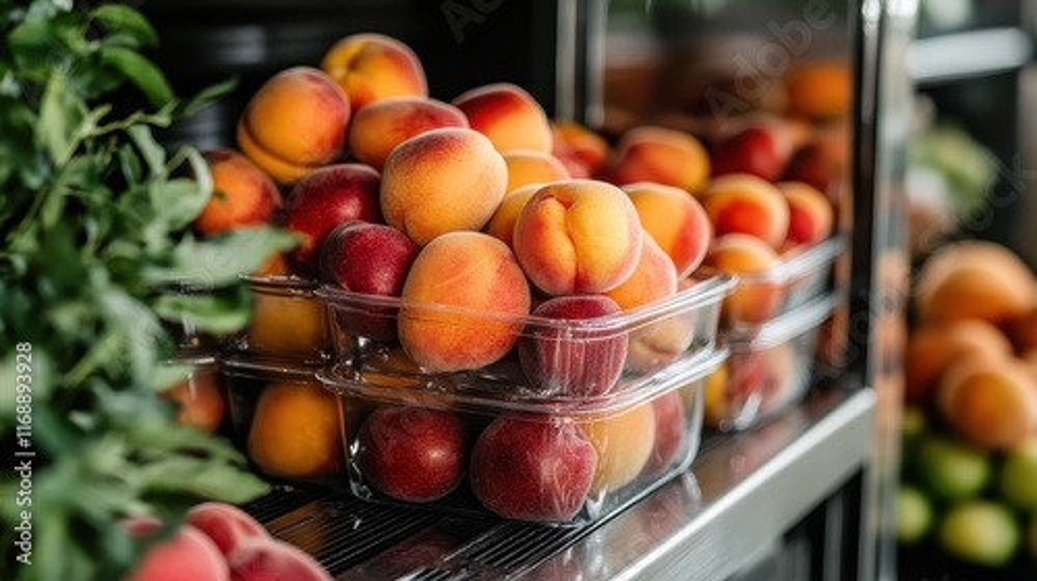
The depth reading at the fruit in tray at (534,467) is 1030 mm.
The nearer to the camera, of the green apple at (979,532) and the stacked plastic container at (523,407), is the stacked plastic container.
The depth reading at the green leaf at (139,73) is 985 mm.
